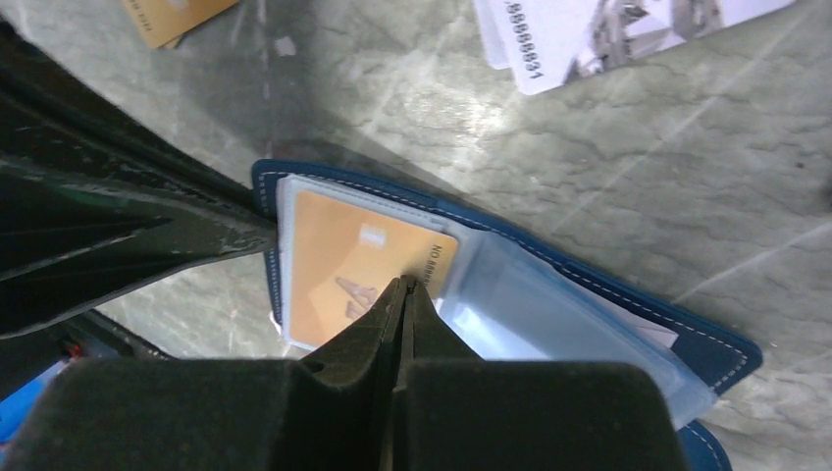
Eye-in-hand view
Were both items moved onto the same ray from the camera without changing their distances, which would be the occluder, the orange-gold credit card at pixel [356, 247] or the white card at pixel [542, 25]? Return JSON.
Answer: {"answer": "the white card"}
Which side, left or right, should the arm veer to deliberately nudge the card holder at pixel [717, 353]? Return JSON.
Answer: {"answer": "right"}
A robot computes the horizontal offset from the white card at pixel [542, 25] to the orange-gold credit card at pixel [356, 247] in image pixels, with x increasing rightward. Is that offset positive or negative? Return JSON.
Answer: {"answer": "negative"}
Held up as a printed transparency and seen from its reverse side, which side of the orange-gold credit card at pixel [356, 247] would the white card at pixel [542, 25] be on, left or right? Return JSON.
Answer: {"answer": "left"}
